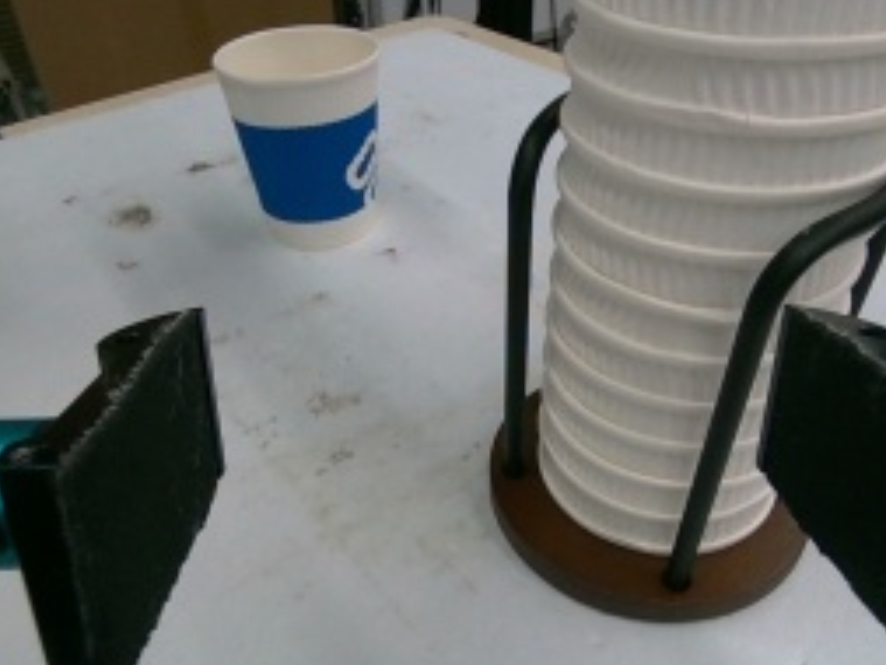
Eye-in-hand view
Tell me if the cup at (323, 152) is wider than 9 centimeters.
No.
